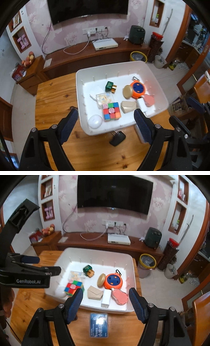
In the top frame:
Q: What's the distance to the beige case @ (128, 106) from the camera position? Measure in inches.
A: 11.4 inches
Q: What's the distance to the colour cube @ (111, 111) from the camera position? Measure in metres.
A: 0.253 metres
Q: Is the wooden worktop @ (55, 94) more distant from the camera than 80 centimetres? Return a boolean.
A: False
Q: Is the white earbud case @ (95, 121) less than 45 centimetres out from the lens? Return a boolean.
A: True
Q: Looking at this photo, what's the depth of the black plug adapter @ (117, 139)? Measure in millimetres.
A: 233 millimetres
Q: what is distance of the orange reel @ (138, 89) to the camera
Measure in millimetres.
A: 315 millimetres
